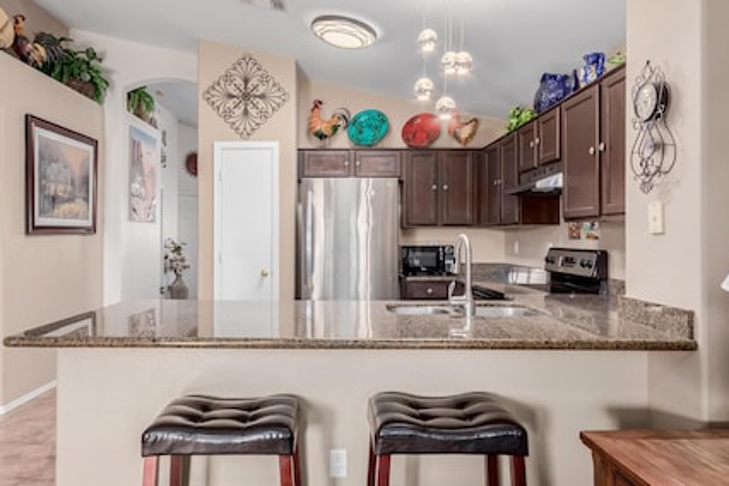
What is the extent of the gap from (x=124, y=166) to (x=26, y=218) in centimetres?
135

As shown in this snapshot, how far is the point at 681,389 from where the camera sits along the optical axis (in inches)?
77.3

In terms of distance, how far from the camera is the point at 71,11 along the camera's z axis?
4.30 meters

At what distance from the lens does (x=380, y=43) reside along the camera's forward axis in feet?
12.3

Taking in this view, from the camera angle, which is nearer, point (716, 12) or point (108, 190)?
point (716, 12)

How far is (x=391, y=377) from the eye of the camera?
2160mm

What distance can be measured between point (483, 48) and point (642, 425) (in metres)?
2.34

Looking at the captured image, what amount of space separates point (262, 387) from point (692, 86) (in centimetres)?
186

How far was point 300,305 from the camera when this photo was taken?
2.71 metres

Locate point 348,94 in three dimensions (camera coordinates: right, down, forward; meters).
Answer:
(-0.16, -1.41, 5.09)

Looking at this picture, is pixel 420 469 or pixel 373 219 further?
pixel 373 219

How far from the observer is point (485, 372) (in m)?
2.16

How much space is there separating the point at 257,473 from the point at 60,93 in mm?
3646

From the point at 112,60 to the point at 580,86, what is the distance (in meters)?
4.17

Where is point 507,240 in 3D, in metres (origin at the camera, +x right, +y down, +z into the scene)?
(1.33, -0.03, 5.18)

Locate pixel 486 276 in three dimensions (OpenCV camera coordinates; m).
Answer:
(1.14, 0.30, 5.22)

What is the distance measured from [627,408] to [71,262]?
425 cm

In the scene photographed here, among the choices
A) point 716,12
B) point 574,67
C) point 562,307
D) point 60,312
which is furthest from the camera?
point 60,312

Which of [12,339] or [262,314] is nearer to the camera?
[12,339]

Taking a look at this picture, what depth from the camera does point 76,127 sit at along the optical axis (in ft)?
14.9

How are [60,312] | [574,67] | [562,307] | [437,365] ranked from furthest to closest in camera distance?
[60,312]
[574,67]
[562,307]
[437,365]

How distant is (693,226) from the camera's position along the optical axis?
184cm

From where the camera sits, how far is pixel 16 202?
150 inches
